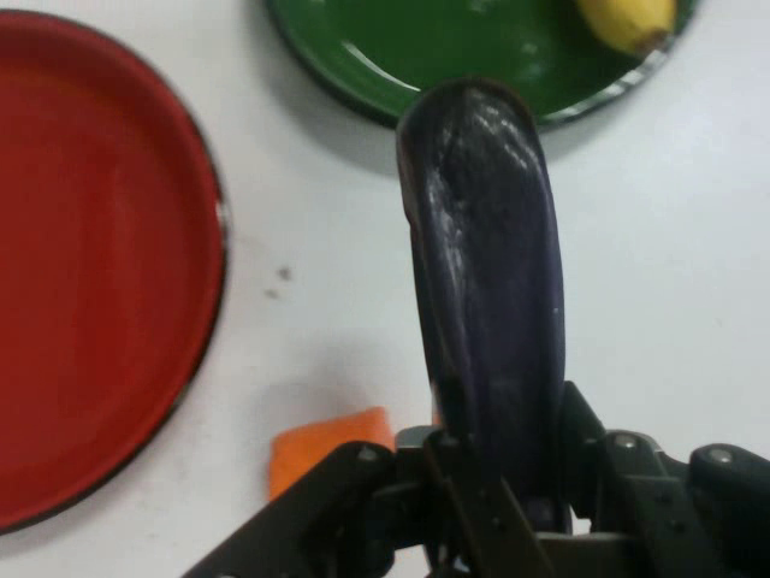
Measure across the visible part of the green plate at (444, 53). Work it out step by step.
True size ≈ 16.7 cm
Opposite edges: (303, 62), (661, 62)
Size in pixels = 661 − 303 = 358 px
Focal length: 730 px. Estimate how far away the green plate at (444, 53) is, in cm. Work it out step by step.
Distance = focal length × true size ÷ size in pixels = 730 × 16.7 ÷ 358 = 34.1 cm
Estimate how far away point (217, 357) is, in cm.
35.3
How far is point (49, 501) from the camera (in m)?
0.324
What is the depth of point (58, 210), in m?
0.362
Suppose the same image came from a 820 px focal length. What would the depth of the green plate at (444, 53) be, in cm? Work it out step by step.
Distance = focal length × true size ÷ size in pixels = 820 × 16.7 ÷ 358 = 38.3 cm
